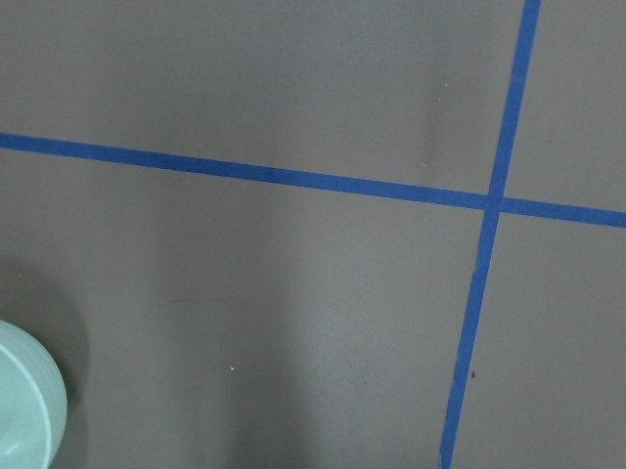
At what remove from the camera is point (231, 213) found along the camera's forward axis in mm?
300

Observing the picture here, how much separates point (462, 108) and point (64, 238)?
0.277 m

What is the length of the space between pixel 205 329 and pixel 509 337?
8.22 inches

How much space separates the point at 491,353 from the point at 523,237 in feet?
0.271

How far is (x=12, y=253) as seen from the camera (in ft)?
1.012

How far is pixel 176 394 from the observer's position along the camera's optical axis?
1.057 feet

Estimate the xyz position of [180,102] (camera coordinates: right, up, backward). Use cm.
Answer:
(-8.5, 8.4, -29.0)

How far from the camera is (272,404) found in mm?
321

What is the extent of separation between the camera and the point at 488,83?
283 mm

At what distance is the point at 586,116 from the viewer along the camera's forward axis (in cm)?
28.4

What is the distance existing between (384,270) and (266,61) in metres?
0.156

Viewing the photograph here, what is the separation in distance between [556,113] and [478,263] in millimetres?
106

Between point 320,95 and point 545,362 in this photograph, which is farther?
point 545,362

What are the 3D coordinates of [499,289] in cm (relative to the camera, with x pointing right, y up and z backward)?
(12.5, -3.8, -30.4)

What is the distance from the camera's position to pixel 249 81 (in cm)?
28.7

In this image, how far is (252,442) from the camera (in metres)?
0.326

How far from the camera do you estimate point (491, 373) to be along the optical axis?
0.313m

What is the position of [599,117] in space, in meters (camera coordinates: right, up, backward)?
(0.181, 0.073, -0.284)

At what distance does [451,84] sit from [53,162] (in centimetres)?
26.3

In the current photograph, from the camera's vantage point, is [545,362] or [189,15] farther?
[545,362]
